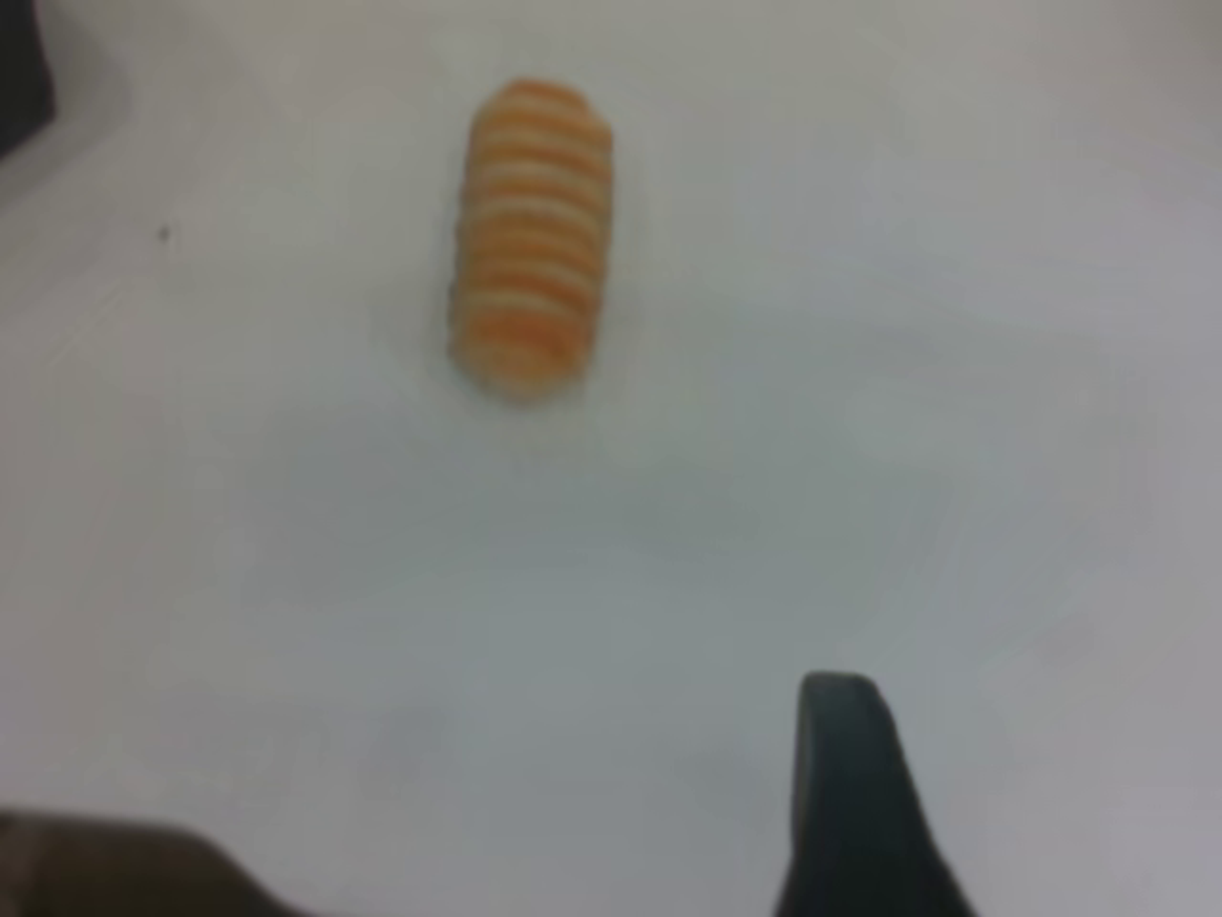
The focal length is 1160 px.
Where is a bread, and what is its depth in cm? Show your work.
Pixel: (531, 234)
Opposite edges: (455, 232), (608, 248)
Apparent size = sqrt((608 - 455)**2 + (248 - 232)**2) = 154 px
Real size ~ 6.4 cm
Depth = focal length * real size / apparent size = 1160 * 6.4 / 154 = 48.2 cm
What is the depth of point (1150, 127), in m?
0.554
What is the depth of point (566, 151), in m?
0.489
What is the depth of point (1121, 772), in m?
0.421
